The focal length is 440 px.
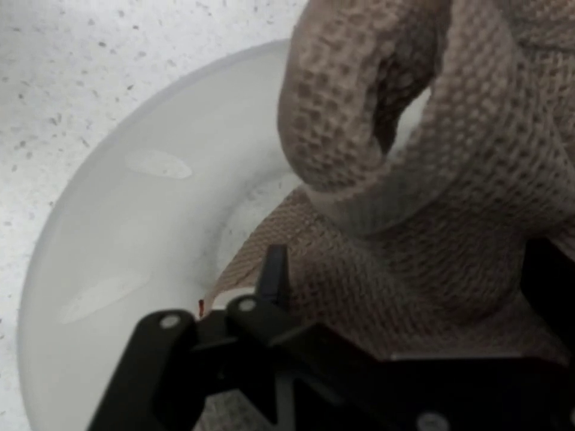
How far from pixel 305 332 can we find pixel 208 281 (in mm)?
133

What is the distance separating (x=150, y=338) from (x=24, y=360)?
5.6 cm

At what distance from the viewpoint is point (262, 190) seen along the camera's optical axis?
0.21 m

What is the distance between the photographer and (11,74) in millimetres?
199

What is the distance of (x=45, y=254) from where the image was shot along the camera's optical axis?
0.13 metres

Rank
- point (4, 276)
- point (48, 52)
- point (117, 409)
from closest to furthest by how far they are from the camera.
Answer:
1. point (117, 409)
2. point (48, 52)
3. point (4, 276)

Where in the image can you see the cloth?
[475, 173]

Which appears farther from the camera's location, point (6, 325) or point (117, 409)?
point (6, 325)

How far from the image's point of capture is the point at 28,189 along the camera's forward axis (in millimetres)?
210

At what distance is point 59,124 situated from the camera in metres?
0.20

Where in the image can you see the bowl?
(109, 239)

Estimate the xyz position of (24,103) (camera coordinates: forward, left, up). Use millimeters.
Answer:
(202, 115, 49)

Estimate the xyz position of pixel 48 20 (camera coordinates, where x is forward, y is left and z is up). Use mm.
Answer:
(195, 101, 84)

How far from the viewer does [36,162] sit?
208 mm

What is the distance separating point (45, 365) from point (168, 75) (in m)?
0.13

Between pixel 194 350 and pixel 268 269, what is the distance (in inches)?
1.38

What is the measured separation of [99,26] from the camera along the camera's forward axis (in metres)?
0.20

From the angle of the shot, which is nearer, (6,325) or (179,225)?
(179,225)

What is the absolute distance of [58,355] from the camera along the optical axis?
0.14 metres
